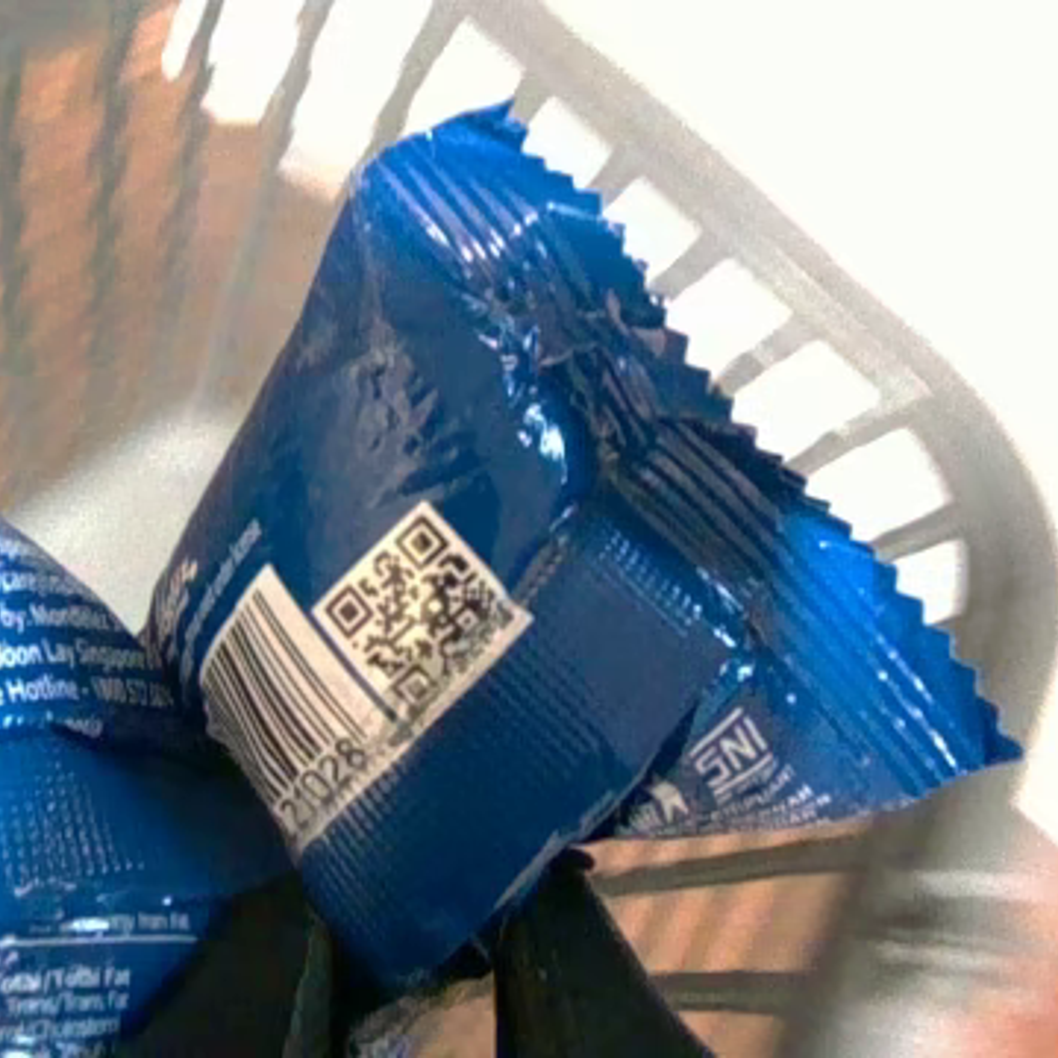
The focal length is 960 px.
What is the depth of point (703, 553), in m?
0.071
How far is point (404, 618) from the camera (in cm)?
7.6
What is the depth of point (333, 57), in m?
0.301
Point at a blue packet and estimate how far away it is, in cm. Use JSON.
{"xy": [530, 633], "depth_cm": 7.1}
